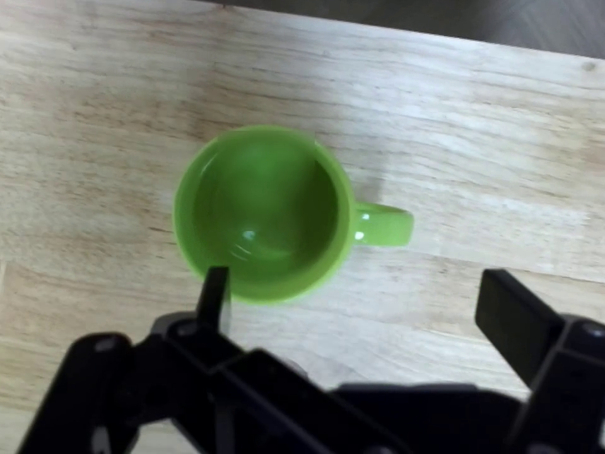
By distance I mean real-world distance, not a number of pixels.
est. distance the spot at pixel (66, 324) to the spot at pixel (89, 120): 143 mm
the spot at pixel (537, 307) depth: 133 mm
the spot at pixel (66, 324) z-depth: 316 mm
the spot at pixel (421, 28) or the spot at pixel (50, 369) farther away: The spot at pixel (421, 28)
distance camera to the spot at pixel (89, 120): 299 mm
